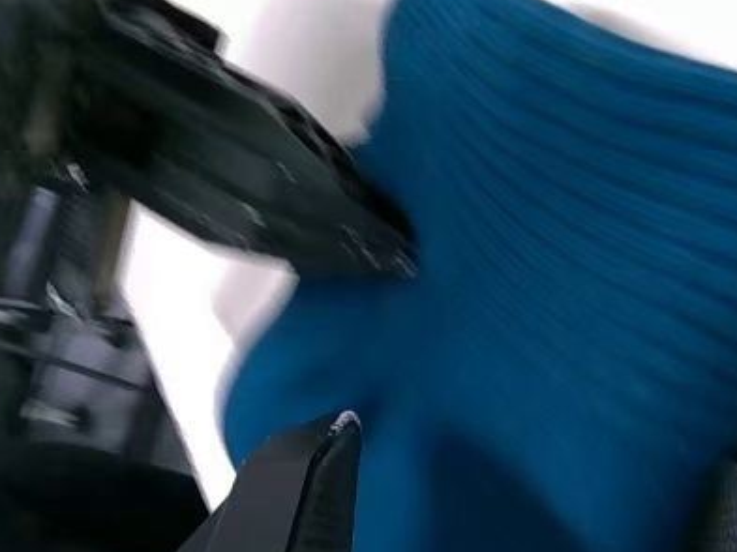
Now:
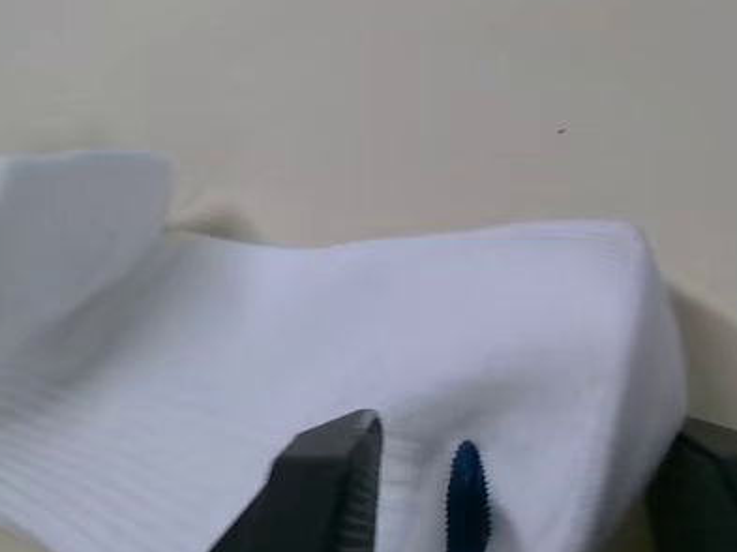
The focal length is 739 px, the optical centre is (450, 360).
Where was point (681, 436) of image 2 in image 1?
on the gripper
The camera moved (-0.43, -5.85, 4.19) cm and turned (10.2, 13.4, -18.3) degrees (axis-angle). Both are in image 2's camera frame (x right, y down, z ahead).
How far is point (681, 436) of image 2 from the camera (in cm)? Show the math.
Same point in image 1: it moves with the camera, so can't triangulate
Depth ≈ 8.5 cm
